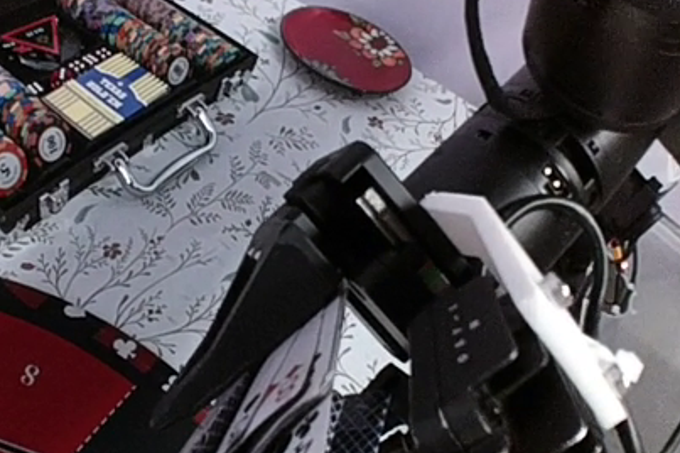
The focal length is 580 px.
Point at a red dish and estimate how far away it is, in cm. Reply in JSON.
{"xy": [341, 46], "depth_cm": 64.3}
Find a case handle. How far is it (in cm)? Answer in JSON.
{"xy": [194, 109], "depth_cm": 47.9}
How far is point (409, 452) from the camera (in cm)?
15.7
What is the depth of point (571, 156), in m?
0.166
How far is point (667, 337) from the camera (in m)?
0.538
